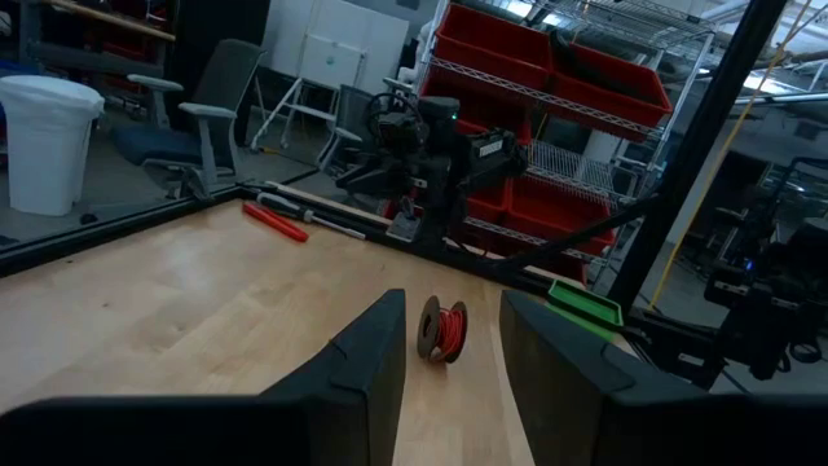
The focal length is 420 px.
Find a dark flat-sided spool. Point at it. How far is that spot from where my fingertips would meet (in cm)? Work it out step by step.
Where the fingertips would meet: at (455, 309), depth ≈ 11.0 cm
Dark flat-sided spool: at (430, 317), depth ≈ 46.2 cm
Forward = object depth - fingertip depth = 46.2 - 11.0 = 35.2 cm
Right of the fingertips ≈ 0.5 cm
Down from the fingertips ≈ 7.0 cm
Straight-line distance = sqrt(forward^2 + right^2 + down^2) = sqrt(35.2^2 + 0.5^2 + 7.0^2) = 35.9 cm
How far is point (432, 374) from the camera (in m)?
0.43
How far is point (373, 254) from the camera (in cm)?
71.1
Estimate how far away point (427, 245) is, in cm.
77.0
